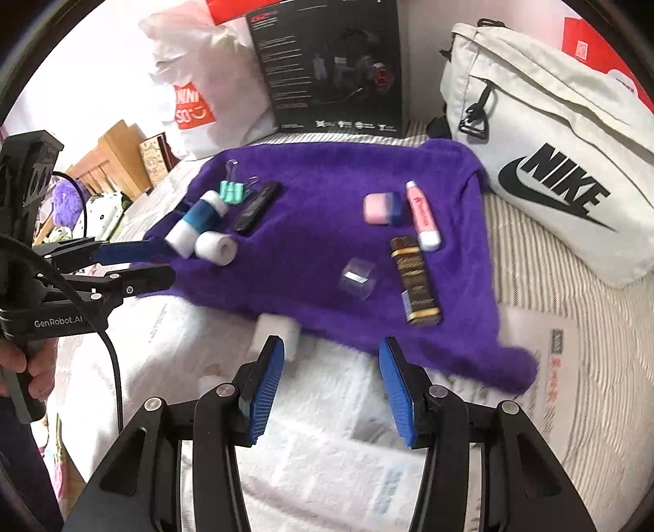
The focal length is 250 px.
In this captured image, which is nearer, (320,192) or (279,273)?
(279,273)

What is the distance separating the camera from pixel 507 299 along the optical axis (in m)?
0.17

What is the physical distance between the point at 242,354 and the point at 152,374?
0.10 m

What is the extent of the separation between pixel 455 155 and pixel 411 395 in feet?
0.81

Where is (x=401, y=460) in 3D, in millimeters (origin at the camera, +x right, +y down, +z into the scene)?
(45, 119, 128)

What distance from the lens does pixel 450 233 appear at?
0.21 meters

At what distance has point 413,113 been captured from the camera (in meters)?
0.35

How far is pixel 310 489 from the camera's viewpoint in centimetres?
12.4

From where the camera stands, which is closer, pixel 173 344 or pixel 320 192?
pixel 173 344

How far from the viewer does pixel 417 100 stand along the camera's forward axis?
325 mm

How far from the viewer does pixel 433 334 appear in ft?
0.44

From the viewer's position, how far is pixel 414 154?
0.24 meters

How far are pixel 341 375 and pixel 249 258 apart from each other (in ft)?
0.45

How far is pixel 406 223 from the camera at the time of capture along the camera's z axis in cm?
22.4

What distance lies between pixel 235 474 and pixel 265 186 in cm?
28.0

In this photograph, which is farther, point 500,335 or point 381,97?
point 381,97

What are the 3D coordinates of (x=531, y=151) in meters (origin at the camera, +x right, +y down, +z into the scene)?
(0.187, -0.119, 0.159)

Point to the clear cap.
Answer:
(358, 278)

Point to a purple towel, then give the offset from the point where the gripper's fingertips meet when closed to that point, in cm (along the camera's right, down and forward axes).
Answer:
[327,229], offset (-0.6, -8.2, 10.5)
